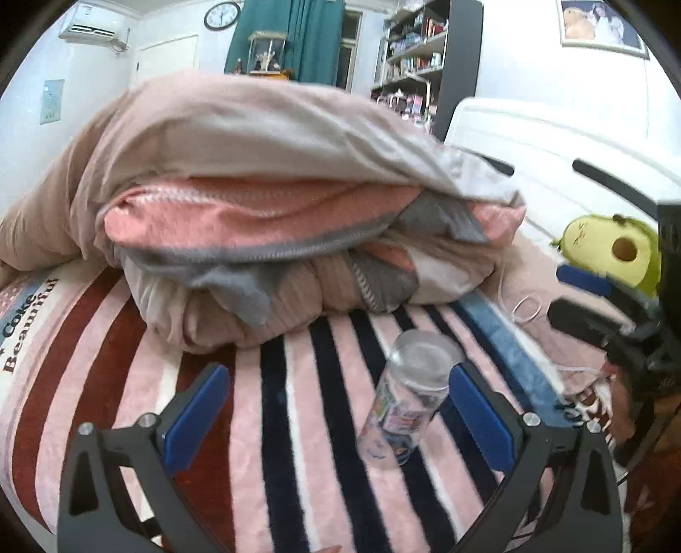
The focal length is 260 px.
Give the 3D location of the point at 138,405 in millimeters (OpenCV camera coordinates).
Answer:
(-239, 140, 216)

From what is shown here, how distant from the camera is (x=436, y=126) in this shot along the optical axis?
4.242 feet

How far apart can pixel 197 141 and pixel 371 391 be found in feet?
1.218

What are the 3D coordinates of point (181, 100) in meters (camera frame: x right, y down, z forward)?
(-0.202, -0.238, 0.220)

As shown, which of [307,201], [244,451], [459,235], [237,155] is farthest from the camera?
[459,235]

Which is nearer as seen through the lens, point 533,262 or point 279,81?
point 279,81

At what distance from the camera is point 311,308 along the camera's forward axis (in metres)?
0.373

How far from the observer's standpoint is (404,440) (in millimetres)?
198

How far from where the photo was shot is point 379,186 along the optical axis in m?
0.358

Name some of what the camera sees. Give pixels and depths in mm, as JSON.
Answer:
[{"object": "folded blankets", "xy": [272, 238], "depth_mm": 301}, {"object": "cup", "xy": [408, 395], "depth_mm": 176}]

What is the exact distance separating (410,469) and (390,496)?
0.126ft

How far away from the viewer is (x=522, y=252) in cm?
55.9

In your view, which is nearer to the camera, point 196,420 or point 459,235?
point 196,420

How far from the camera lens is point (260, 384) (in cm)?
28.7

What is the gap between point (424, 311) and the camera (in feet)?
1.488

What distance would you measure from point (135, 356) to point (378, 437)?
0.326 metres

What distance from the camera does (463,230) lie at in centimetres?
39.9

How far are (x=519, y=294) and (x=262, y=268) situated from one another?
486 mm
